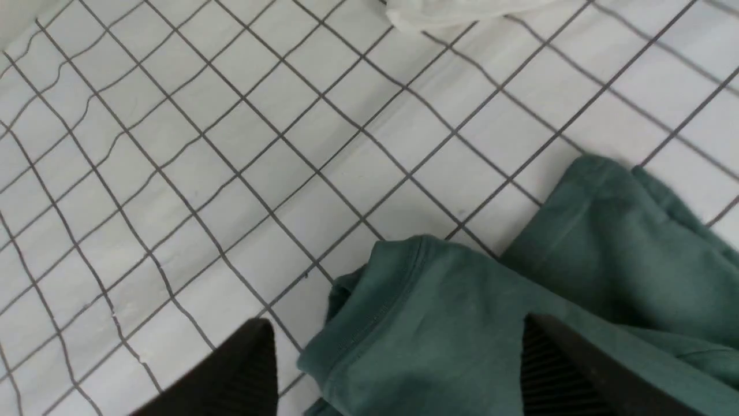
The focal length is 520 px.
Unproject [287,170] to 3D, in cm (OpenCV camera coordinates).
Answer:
(-6.4, -3.2, 35.8)

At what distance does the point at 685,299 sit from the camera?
26.2 cm

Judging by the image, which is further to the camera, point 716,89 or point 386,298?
point 716,89

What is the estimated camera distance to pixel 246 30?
41.2 cm

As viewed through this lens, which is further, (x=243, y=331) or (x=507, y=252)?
(x=507, y=252)

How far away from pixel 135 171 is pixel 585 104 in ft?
1.036

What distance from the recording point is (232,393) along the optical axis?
90 mm

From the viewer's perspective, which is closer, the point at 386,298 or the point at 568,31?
the point at 386,298

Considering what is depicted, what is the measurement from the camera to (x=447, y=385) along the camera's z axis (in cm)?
25.4

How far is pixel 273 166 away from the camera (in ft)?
1.190

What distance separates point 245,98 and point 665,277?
0.299m

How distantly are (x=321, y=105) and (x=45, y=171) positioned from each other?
229 mm

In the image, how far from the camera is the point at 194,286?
33.5 cm

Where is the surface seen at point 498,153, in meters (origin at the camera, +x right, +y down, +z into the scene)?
(0.073, -0.039, 0.323)

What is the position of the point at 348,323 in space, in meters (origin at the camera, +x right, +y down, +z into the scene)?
(-0.016, 0.053, 0.261)

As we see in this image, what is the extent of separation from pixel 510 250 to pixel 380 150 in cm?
10.4

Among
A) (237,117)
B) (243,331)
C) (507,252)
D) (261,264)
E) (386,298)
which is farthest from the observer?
(237,117)

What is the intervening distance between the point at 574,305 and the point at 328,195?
16.2cm

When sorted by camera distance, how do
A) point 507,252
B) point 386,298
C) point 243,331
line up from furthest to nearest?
point 507,252 → point 386,298 → point 243,331

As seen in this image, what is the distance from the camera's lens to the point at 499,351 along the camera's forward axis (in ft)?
0.804

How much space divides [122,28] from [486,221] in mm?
352

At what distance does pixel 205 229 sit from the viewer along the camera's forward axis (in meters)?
0.358

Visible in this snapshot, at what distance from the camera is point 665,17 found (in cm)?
32.4
